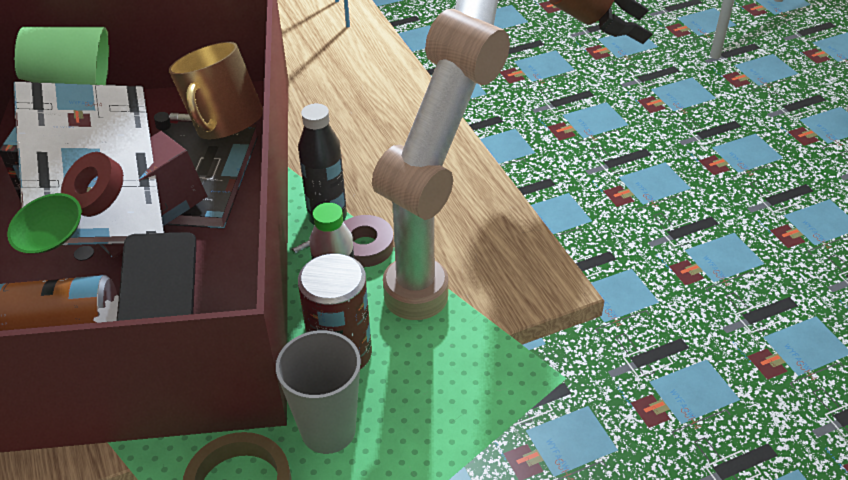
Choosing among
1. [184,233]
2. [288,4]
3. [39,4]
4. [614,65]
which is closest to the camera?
[184,233]

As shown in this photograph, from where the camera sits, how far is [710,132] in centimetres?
225.3

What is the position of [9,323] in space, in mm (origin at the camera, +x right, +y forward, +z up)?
(-425, 944, -86)

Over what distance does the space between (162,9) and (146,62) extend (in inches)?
3.54

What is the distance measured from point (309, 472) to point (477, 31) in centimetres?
44.3

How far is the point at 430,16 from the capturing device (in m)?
2.650

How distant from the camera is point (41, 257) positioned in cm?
108.1

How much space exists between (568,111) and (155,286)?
61.62 inches

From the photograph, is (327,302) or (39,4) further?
(39,4)

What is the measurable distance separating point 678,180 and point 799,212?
271 mm

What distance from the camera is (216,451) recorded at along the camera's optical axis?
0.870 m

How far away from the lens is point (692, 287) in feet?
6.206

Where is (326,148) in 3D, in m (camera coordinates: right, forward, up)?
(-0.110, 1.036, 0.103)

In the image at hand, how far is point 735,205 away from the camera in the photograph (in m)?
2.065

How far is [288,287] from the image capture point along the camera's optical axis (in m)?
1.046

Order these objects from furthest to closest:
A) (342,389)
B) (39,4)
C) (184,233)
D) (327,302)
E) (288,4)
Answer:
(288,4) → (39,4) → (184,233) → (327,302) → (342,389)

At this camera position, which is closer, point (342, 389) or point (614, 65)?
point (342, 389)

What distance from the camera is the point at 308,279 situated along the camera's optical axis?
887mm

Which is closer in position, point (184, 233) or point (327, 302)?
point (327, 302)

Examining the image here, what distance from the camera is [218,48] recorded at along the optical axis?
3.924 ft

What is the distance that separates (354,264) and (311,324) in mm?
73

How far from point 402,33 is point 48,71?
1563 mm

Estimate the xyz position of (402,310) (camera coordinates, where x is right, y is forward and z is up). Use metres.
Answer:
(-0.023, 0.997, -0.076)
